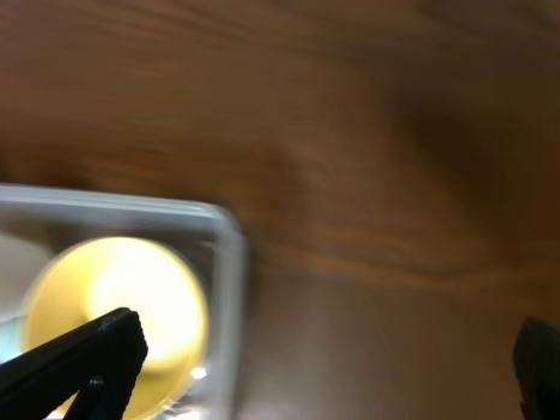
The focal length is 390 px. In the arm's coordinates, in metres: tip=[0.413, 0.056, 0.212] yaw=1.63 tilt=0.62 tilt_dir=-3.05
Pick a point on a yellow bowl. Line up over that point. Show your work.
Yellow bowl: at (113, 272)
Spot straight below the gripper: (330, 298)
Error right in the image ≈ -0.149 m
Error up in the image ≈ 0.019 m
Image right, in the arm's axes = (cos(yaw), sin(yaw)) = (cos(1.63), sin(1.63)) = (-0.059, 0.998)
Image up, in the arm's axes = (-sin(yaw), cos(yaw)) = (-0.998, -0.059)
Move = error right × image right + error up × image up = -0.149 × (-0.059, 0.998) + 0.019 × (-0.998, -0.059) = (-0.010, -0.150) m
Target = tip + move = (0.413, 0.056) + (-0.010, -0.150) = (0.403, -0.094) m
Distance to move = √((-0.010)² + (-0.150)²) = 0.150 m
Lined up before moving (within 0.02 m)? 0.150 ≥ 0.02, so no
